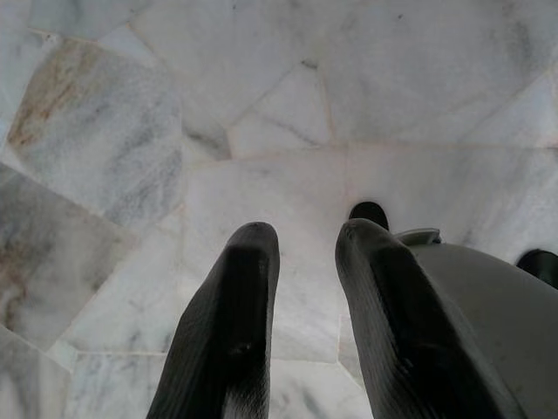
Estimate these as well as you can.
Query: Depth estimate for the point at column 302, row 73, please. In centimetres, please.
Result: About 66.1 centimetres.
Query: How far is the point at column 503, row 218 from where the picture was taken in centimetres?
Result: About 61.1 centimetres.
Query: Give me the depth of the point at column 308, row 154. In centimetres, please.
Result: About 65.9 centimetres.
